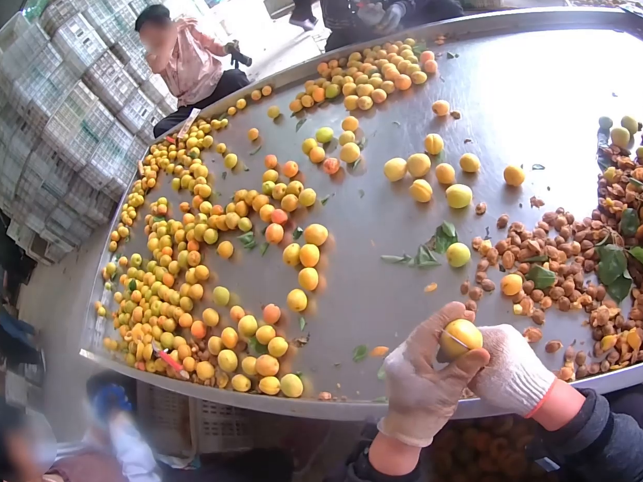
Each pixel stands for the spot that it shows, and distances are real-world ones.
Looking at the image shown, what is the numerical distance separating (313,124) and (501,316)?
682mm

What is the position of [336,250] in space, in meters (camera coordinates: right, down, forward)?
(0.028, 0.018, 0.596)

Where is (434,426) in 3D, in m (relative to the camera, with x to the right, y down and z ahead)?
(0.090, 0.165, 0.234)

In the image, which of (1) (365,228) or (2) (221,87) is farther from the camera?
(2) (221,87)

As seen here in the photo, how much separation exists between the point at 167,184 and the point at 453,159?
1008mm

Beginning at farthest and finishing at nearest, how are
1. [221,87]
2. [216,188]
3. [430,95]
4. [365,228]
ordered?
[221,87] → [216,188] → [430,95] → [365,228]

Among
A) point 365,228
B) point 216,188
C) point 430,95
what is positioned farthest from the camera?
point 216,188

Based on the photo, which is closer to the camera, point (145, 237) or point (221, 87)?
point (145, 237)

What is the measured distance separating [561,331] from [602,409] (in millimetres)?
177

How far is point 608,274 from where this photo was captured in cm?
32.6

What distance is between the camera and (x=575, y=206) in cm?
41.0

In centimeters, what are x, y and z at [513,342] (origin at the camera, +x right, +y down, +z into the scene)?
(18.2, 10.3, 25.9)

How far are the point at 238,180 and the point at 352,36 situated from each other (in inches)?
23.85

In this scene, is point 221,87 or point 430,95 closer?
point 430,95

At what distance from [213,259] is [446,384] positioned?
0.64m

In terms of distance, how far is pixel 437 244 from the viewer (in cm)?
49.6

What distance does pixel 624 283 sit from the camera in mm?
307

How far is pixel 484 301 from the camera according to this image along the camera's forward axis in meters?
0.43

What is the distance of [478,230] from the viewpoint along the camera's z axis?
0.48m

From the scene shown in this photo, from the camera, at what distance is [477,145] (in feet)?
1.86

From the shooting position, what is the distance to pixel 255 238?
0.72 m

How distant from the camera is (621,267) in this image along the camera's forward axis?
1.038 feet

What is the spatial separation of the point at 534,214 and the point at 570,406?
33.7 cm
